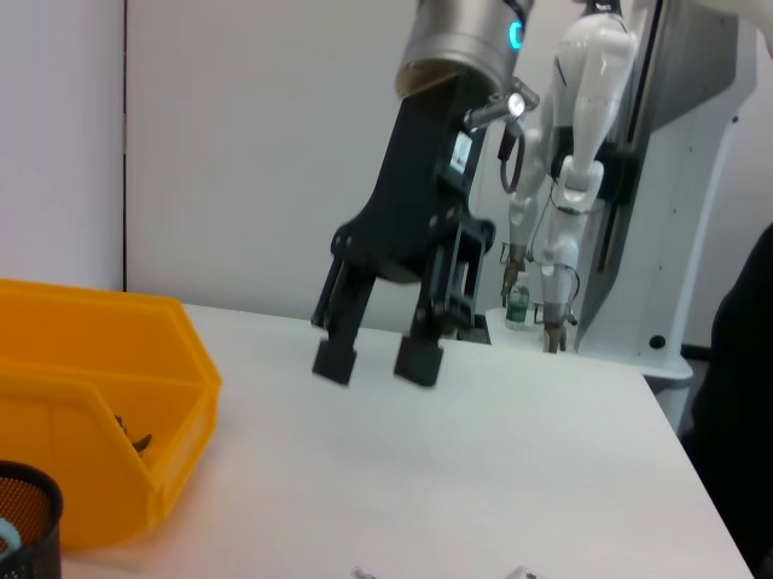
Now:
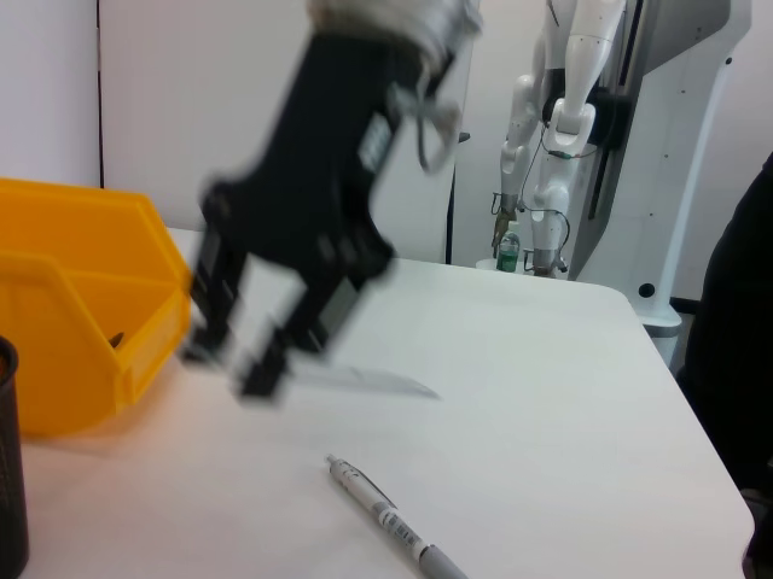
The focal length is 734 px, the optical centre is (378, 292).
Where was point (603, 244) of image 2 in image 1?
[613, 296]
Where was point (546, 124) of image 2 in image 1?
[555, 180]
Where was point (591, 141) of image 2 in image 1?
[599, 197]
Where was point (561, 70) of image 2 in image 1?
[568, 128]
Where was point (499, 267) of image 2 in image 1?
[509, 317]
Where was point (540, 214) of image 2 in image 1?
[550, 268]
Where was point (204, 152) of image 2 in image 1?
[226, 231]
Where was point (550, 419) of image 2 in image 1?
[573, 520]
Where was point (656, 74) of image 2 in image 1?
[663, 131]
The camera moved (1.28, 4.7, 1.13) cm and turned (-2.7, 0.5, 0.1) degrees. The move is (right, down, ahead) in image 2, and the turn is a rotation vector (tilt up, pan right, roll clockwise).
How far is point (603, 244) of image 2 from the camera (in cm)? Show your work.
Same point in image 1: (613, 296)
Lens distortion: small
Corrected for the turn = (613, 296) rotated by (2.7, -0.5, -0.1) degrees = (606, 261)
Disparity in y = 261 - 244 = 17 px
Pixels from centre = 261 - 292 = -31 px
Depth = (focal length * move down - pixels from centre * move ahead) / disparity = (734 * 4.7 - (-31) * 1.13) / 17 = (3449.8 - (-35.03)) / 17 = 3484.83 / 17 = 205.0 cm
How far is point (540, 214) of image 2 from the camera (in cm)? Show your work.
Same point in image 1: (550, 268)
Lens distortion: small
Corrected for the turn = (550, 268) rotated by (2.7, -0.5, -0.1) degrees = (544, 233)
Disparity in y = 233 - 214 = 19 px
Pixels from centre = 233 - 292 = -59 px
Depth = (focal length * move down - pixels from centre * move ahead) / disparity = (734 * 4.7 - (-59) * 1.13) / 19 = (3449.8 - (-66.67)) / 19 = 3516.47 / 19 = 185.1 cm
